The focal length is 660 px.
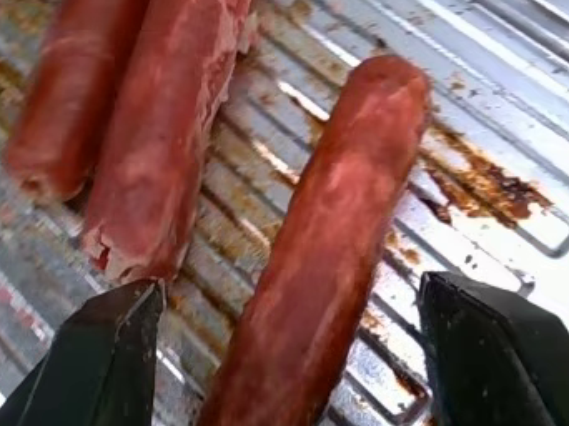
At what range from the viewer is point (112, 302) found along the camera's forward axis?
0.099 m

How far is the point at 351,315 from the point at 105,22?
0.072 metres

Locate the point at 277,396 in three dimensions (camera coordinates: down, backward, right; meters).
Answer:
(0.027, -0.095, -0.001)

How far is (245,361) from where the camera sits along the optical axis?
0.098 m

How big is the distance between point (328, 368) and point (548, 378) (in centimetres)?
3.7

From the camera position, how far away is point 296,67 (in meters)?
0.135

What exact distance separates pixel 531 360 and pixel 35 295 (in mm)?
86

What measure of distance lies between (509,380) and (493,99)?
6.9 centimetres

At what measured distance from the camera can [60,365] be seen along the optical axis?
0.242ft

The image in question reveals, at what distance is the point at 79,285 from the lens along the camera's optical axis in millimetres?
119

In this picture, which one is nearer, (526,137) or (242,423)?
(242,423)

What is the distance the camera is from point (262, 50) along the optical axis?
5.43 inches

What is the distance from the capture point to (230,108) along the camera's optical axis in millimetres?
133

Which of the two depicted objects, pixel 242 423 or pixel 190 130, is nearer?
pixel 242 423

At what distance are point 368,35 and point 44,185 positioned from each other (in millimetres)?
71

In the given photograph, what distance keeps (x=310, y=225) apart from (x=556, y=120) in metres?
0.054

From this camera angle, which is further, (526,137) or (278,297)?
(526,137)

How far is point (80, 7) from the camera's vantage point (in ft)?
0.415

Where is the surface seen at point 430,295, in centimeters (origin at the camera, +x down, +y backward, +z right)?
(1.4, -10.7, 2.4)

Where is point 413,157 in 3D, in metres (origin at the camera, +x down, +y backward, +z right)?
(-0.010, -0.115, 0.022)

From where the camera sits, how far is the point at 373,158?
0.109m
